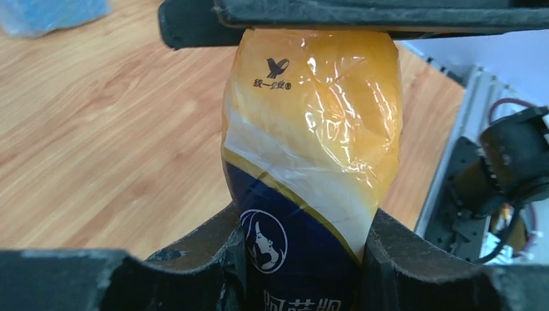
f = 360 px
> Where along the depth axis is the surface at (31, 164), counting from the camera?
34.2 cm
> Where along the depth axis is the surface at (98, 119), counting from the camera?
38.1 cm
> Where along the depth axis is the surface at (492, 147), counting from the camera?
36.7 cm
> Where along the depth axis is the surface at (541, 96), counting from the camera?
61.1 cm
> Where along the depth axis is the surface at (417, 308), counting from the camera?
4.9 cm
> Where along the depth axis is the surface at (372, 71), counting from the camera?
7.9 cm
